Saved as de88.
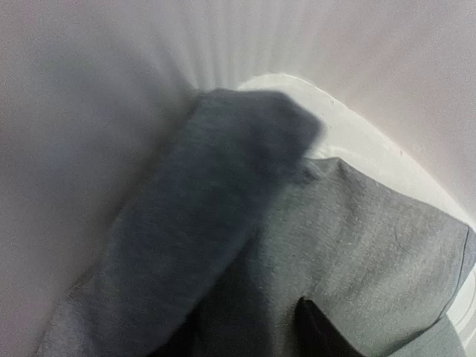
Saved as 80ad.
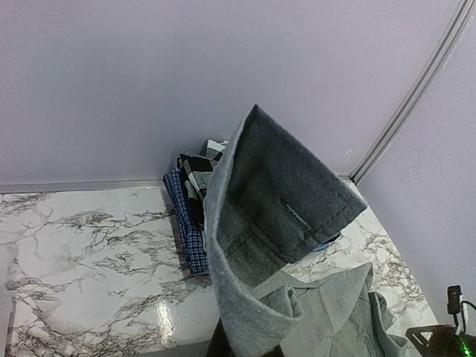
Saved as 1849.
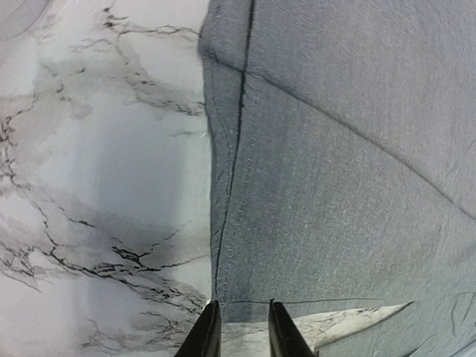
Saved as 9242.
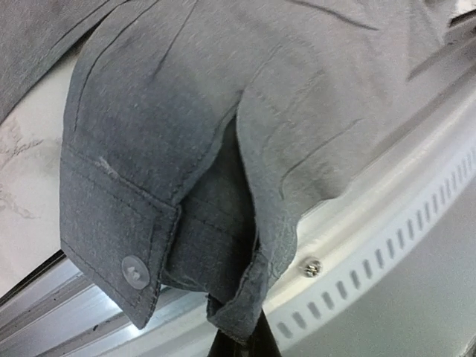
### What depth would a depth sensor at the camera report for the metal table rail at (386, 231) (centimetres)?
Roughly 14.0cm

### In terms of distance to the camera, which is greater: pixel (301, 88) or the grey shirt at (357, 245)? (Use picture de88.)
Pixel (301, 88)

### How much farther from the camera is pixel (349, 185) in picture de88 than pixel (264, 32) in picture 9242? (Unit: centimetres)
2.3cm

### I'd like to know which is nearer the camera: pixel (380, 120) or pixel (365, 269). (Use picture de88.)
Pixel (365, 269)

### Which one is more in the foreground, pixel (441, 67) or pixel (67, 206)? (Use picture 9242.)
Pixel (67, 206)

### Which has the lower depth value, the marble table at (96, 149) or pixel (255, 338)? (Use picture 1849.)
The marble table at (96, 149)

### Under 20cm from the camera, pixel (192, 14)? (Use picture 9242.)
Yep

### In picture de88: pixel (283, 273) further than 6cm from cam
Yep

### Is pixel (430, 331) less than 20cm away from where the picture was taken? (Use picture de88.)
Yep

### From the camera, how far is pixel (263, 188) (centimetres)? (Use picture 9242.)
Roughly 10.8cm

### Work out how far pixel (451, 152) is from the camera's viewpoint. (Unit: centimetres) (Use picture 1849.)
Roughly 14.7cm

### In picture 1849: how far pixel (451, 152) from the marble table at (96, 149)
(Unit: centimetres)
Roughly 23.2cm

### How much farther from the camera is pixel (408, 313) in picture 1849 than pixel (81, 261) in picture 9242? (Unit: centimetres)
5.3cm

